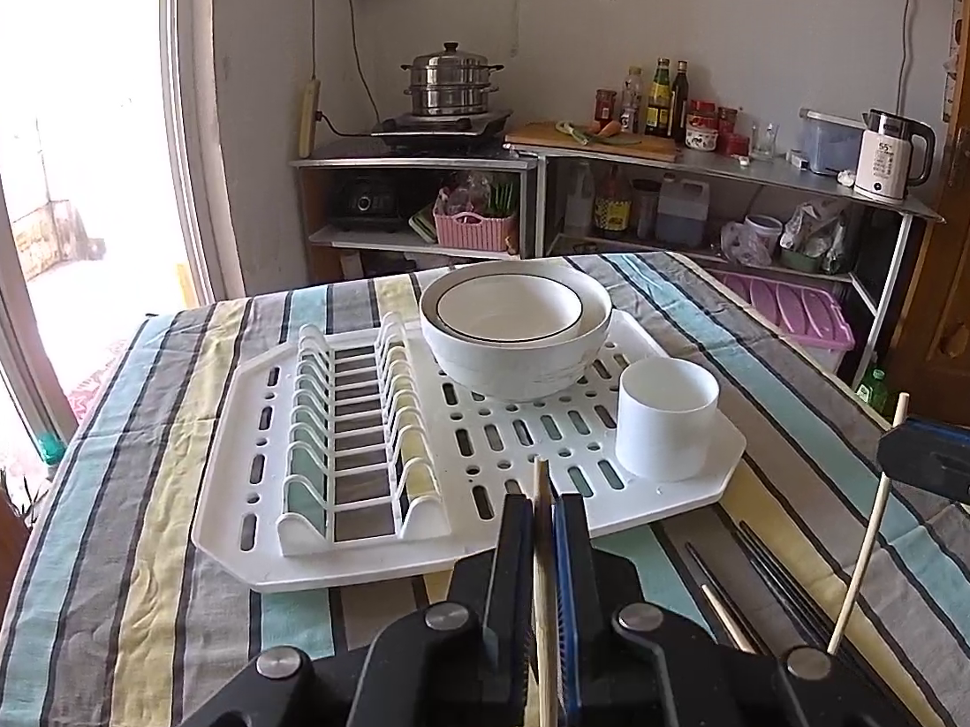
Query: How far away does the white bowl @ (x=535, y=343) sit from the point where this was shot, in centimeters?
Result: 39
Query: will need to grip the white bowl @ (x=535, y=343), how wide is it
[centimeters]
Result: 14
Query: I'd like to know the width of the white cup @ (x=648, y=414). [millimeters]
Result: 65
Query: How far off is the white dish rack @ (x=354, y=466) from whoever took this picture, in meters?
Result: 0.37
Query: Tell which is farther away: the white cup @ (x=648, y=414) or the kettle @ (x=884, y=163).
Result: kettle
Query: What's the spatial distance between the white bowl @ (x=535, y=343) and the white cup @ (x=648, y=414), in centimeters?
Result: 10
